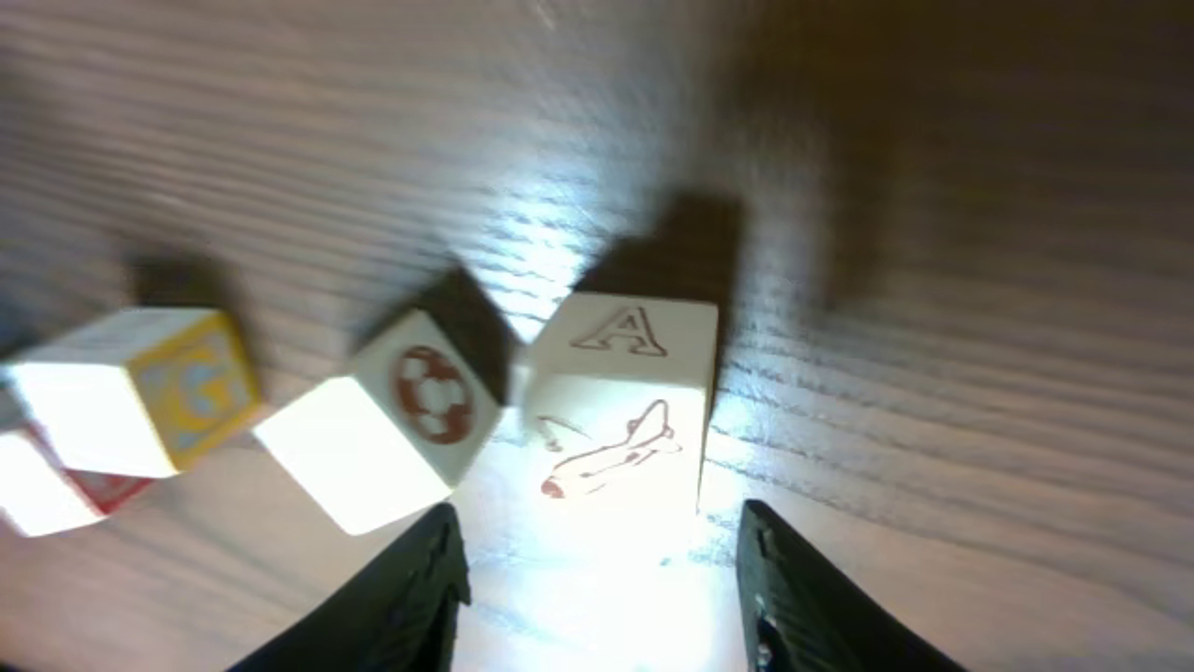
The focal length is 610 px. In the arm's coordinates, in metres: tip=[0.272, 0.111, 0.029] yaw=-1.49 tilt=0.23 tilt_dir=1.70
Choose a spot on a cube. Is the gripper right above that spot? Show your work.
Cube: at (624, 348)
Spot straight below the gripper: (604, 510)
Error right in the picture ≈ 0.000 m
Error up in the picture ≈ 0.026 m
Picture right, in the arm's axes = (cos(yaw), sin(yaw)) = (cos(-1.49), sin(-1.49)) = (0.081, -0.997)
Picture up, in the arm's axes = (-sin(yaw), cos(yaw)) = (0.997, 0.081)
Move = error right × picture right + error up × picture up = 0.000 × (0.081, -0.997) + 0.026 × (0.997, 0.081) = (0.026, 0.002) m
New position = tip + move = (0.272, 0.111) + (0.026, 0.002) = (0.298, 0.113) m
Distance to move = √(0.026² + 0.002²) = 0.026 m
Lined up (within 0.02 m)? 0.026 ≥ 0.02, so no
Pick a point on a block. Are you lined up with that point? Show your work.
Block: at (135, 389)
Spot straight below the gripper: (604, 510)
Error right in the picture ≈ -0.104 m
Error up in the picture ≈ 0.006 m
Picture right, in the arm's axes = (cos(yaw), sin(yaw)) = (cos(-1.49), sin(-1.49)) = (0.081, -0.997)
Picture up, in the arm's axes = (-sin(yaw), cos(yaw)) = (0.997, 0.081)
Move = error right × picture right + error up × picture up = -0.104 × (0.081, -0.997) + 0.006 × (0.997, 0.081) = (-0.002, 0.104) m
New position = tip + move = (0.272, 0.111) + (-0.002, 0.104) = (0.270, 0.215) m
Distance to move = √((-0.002)² + 0.104²) = 0.104 m
Lined up (within 0.02 m)? 0.104 ≥ 0.02, so no
